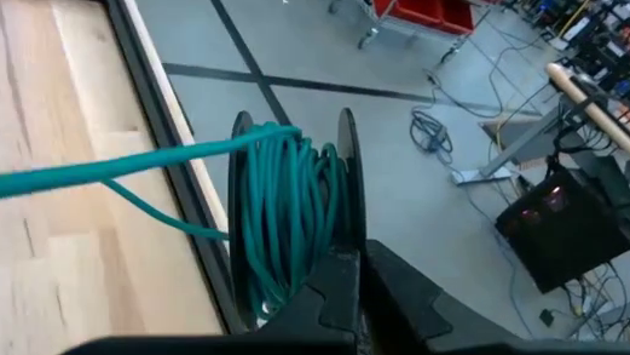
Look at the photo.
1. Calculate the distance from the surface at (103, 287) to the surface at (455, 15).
3.53 meters
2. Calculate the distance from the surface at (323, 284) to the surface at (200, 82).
1.75 meters
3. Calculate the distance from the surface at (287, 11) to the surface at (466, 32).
1.64 meters
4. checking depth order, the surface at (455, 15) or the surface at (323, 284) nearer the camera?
the surface at (323, 284)
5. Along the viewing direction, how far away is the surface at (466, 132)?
2.82 meters
